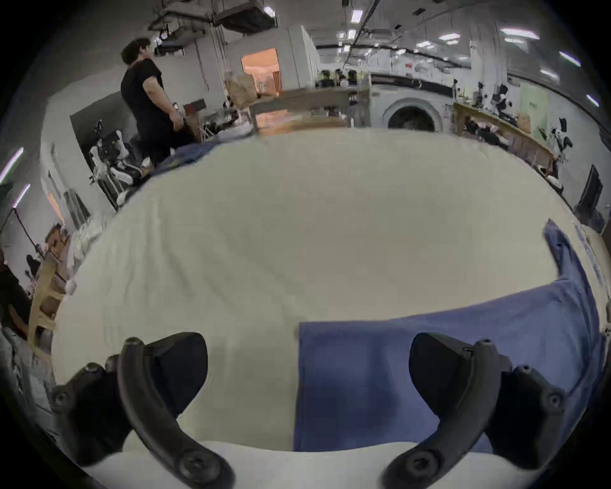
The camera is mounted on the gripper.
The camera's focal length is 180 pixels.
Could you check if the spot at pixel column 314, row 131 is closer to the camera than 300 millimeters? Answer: No
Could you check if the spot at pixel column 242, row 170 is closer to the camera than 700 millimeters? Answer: Yes
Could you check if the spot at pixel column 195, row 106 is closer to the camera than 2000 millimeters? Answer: No
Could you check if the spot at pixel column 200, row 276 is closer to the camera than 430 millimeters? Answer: Yes
